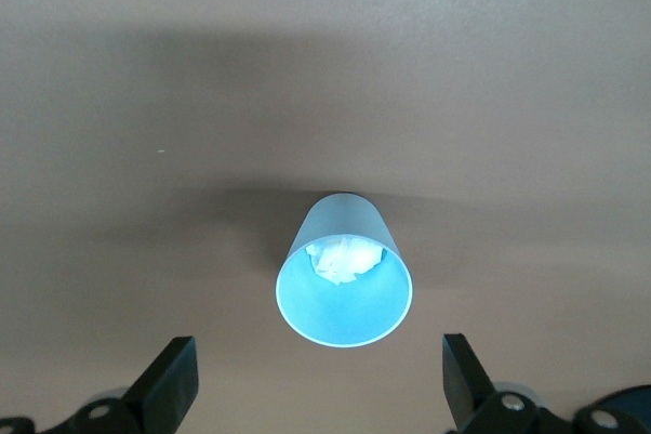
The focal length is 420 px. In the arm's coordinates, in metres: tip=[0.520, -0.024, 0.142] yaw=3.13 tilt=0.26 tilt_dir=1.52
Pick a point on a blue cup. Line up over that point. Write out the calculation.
Blue cup: pixel (357, 313)
Going straight down, the gripper lands at: (332, 206)
Error right in the picture ~ 0.017 m
Error up in the picture ~ -0.055 m
Picture right, in the arm's axes = (cos(yaw), sin(yaw)) = (cos(3.13), sin(3.13)) = (-1.000, 0.012)
Picture up, in the arm's axes = (-sin(yaw), cos(yaw)) = (-0.012, -1.000)
Move = error right * picture right + error up * picture up = 0.017 * (-1.000, 0.012) + (-0.055) * (-0.012, -1.000) = (-0.016, 0.055) m
Target = tip + move = (0.520, -0.024) + (-0.016, 0.055) = (0.504, 0.031) m
Distance to move = sqrt((-0.016)**2 + 0.055**2) = 0.057 m
Lined up already (within 0.02 m)? 0.057 >= 0.02, so no
